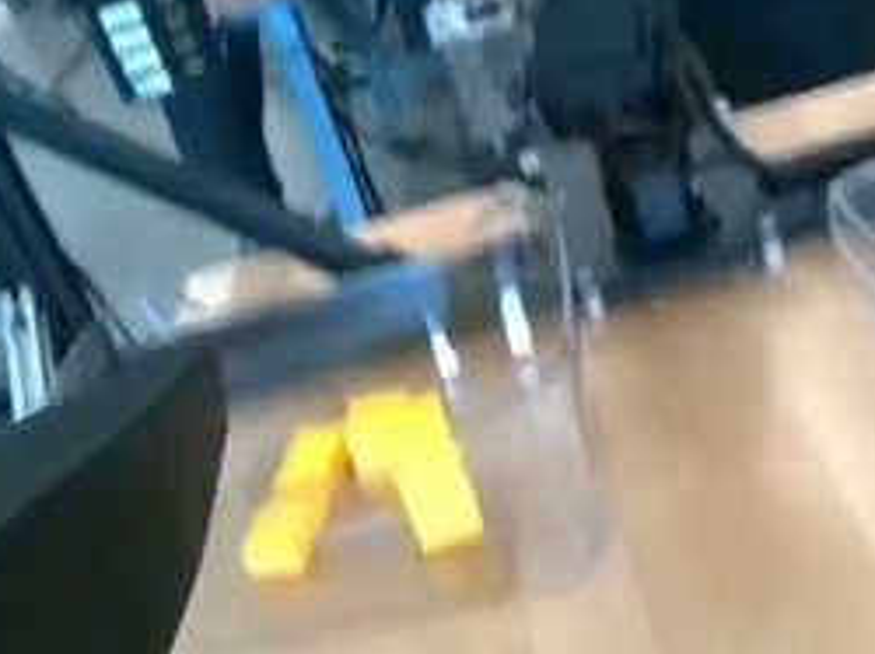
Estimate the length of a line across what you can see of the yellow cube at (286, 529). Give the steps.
True size ≈ 4.4 cm
Opposite edges: (266, 580), (300, 495)
Apparent size = √((300 - 266)² + (580 - 495)²) = 92 px
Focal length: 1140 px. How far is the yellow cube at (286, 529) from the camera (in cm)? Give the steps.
Distance = focal length · true size / apparent size = 1140 · 4.4 / 92 = 54.5 cm
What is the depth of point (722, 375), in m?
0.57
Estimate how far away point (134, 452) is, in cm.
9.0
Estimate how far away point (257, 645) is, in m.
0.49
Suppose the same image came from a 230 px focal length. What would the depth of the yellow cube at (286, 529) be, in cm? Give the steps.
Distance = focal length · true size / apparent size = 230 · 4.4 / 92 = 11.0 cm
